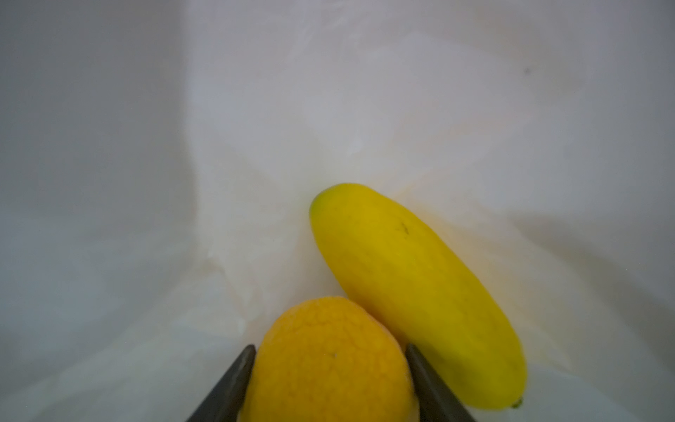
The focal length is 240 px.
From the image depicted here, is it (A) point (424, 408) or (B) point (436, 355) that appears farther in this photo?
(B) point (436, 355)

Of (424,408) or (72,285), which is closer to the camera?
(424,408)

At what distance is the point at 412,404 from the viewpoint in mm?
64

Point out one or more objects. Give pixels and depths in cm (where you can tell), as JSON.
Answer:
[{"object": "yellow-orange lemon-like fruit", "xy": [329, 365]}, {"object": "bag", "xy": [329, 109]}, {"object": "yellow oblong fruit", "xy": [412, 292], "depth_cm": 10.3}]

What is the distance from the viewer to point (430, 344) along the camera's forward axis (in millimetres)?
99

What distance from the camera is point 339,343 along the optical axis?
7.7 centimetres

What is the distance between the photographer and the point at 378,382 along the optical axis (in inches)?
2.82

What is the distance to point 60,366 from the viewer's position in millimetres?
110

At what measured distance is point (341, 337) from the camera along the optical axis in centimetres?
7.8

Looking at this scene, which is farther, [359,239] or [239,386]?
[359,239]

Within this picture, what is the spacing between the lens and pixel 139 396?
108 mm

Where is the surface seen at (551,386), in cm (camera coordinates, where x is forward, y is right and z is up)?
(13.3, 12.5, -8.6)

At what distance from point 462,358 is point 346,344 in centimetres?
5.5

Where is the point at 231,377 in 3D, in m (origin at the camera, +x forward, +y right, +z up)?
(0.072, -0.030, -0.044)

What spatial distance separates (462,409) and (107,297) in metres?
0.172

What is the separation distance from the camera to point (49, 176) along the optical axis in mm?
173

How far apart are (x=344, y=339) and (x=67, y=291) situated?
158 millimetres

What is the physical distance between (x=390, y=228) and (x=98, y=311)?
6.23 inches
